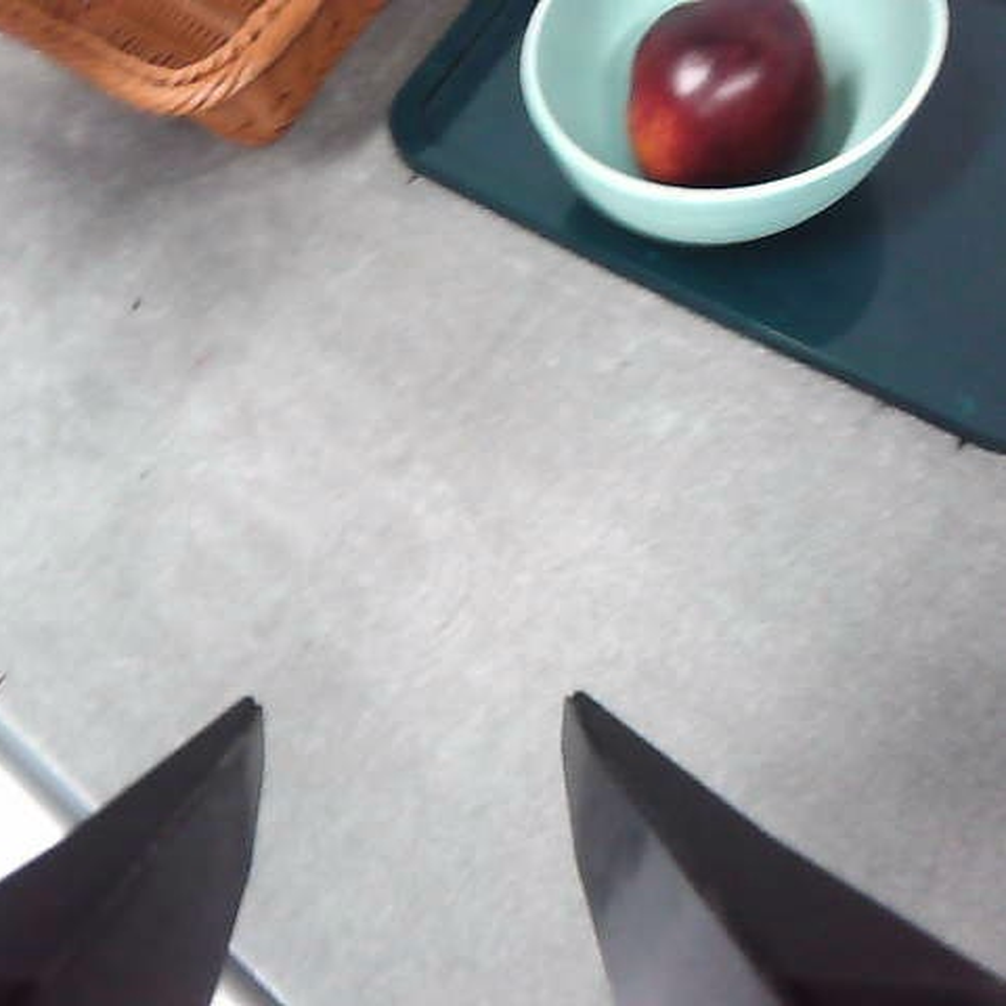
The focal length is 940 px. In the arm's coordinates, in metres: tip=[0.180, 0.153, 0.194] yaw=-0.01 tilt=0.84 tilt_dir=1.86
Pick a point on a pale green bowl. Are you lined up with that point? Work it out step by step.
Pale green bowl: at (728, 198)
Spot straight below the gripper: (586, 839)
Gap right in the image: about 0.058 m
Gap up in the image: about 0.166 m
Image right, in the arm's axes = (cos(yaw), sin(yaw)) = (cos(-0.01), sin(-0.01)) = (1.000, -0.010)
Image up, in the arm's axes = (-sin(yaw), cos(yaw)) = (0.010, 1.000)
Move = gap right * image right + gap up * image up = 0.058 * (1.000, -0.010) + 0.166 * (0.010, 1.000) = (0.060, 0.165) m
New position = tip + move = (0.180, 0.153) + (0.060, 0.165) = (0.240, 0.318) m
Distance to move = sqrt(0.060^2 + 0.165^2) = 0.176 m
Lined up (within 0.02 m)? 0.176 >= 0.02, so no
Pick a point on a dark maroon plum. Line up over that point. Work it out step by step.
Dark maroon plum: at (724, 86)
Spot straight below the gripper: (586, 839)
Gap right in the image: about 0.062 m
Gap up in the image: about 0.205 m
Image right, in the arm's axes = (cos(yaw), sin(yaw)) = (cos(-0.01), sin(-0.01)) = (1.000, -0.010)
Image up, in the arm's axes = (-sin(yaw), cos(yaw)) = (0.010, 1.000)
Move = gap right * image right + gap up * image up = 0.062 * (1.000, -0.010) + 0.205 * (0.010, 1.000) = (0.064, 0.204) m
New position = tip + move = (0.180, 0.153) + (0.064, 0.204) = (0.244, 0.357) m
Distance to move = sqrt(0.064^2 + 0.204^2) = 0.214 m
Lined up before the move (within 0.02 m)? 0.214 >= 0.02, so no
